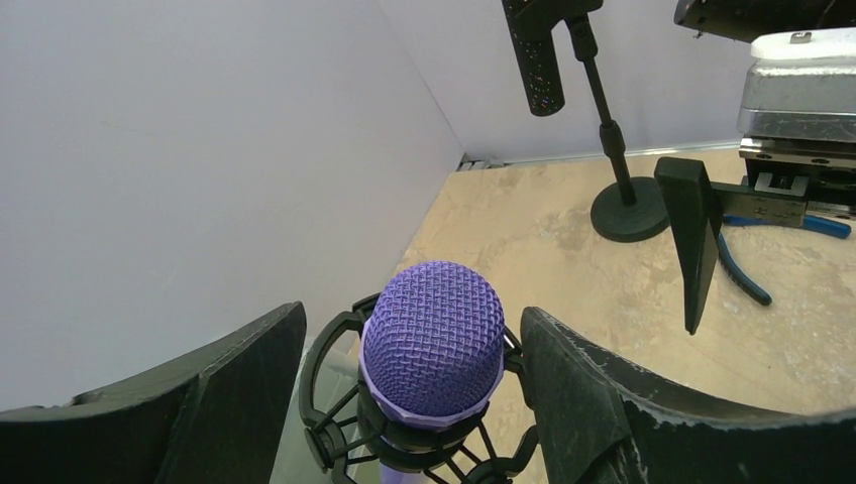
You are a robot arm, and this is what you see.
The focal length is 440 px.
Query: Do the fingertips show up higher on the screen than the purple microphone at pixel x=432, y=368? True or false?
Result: True
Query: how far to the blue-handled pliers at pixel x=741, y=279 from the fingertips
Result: 44.8 cm
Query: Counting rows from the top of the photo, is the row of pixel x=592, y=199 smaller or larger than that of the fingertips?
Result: Smaller
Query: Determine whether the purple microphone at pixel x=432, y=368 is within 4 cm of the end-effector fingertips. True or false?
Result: True
